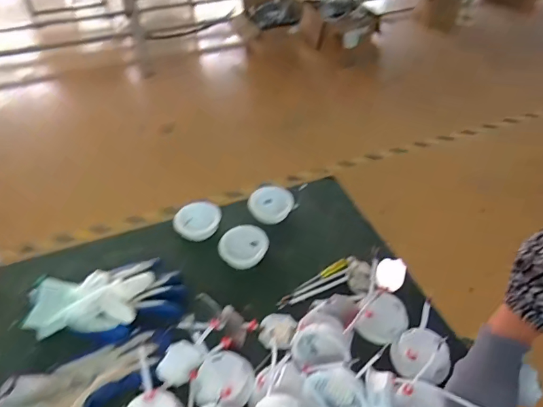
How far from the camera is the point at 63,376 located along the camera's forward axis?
531mm

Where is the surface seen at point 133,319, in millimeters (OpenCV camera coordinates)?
(-181, 152, 558)

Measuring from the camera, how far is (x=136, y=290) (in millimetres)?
605

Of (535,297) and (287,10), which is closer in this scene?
(535,297)

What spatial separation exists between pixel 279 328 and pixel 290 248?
175 mm

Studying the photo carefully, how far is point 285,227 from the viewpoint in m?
0.720

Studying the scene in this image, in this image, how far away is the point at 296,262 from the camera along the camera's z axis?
2.424 ft

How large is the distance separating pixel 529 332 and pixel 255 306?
0.479m

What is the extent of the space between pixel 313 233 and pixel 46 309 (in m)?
0.416

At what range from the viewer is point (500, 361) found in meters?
0.453

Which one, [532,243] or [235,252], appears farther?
[235,252]

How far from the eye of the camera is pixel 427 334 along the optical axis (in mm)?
560

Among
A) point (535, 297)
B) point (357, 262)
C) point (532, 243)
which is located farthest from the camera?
point (357, 262)

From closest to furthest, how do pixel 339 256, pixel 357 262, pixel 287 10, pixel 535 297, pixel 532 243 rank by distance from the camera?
pixel 535 297, pixel 532 243, pixel 357 262, pixel 339 256, pixel 287 10

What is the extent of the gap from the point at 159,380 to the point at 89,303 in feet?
0.494

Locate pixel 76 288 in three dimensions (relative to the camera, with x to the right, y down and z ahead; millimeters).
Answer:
(-275, 119, 601)

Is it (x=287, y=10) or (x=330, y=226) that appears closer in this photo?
(x=330, y=226)

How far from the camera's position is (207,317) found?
591mm

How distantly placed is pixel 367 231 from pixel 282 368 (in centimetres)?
31.9

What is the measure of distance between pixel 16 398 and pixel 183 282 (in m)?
0.241

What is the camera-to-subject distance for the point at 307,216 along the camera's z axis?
0.740 m

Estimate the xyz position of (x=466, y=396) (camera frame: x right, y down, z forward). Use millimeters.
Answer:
(209, 207, 456)

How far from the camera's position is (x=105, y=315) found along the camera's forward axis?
0.569 metres
